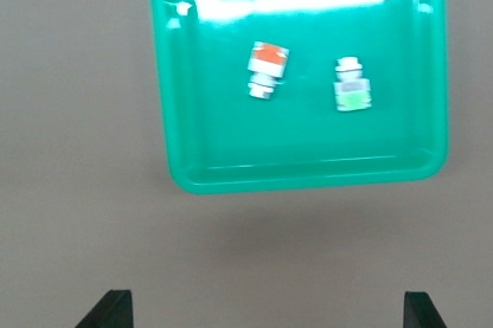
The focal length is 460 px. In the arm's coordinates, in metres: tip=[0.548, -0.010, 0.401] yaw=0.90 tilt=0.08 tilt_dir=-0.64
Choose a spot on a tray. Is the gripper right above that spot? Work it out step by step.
Tray: at (370, 7)
Going straight down, the gripper lands at: (289, 122)
Error right in the picture: about 0.100 m
Error up in the picture: about 0.135 m
Picture right, in the arm's axes = (cos(yaw), sin(yaw)) = (cos(0.90), sin(0.90)) = (0.622, 0.783)
Picture up, in the arm's axes = (-sin(yaw), cos(yaw)) = (-0.783, 0.622)
Move = error right * picture right + error up * picture up = 0.100 * (0.622, 0.783) + 0.135 * (-0.783, 0.622) = (-0.044, 0.162) m
Target = tip + move = (0.548, -0.010) + (-0.044, 0.162) = (0.504, 0.152) m
Length of the move = sqrt((-0.044)^2 + 0.162^2) = 0.168 m
Lined up (within 0.02 m)? 0.168 >= 0.02, so no
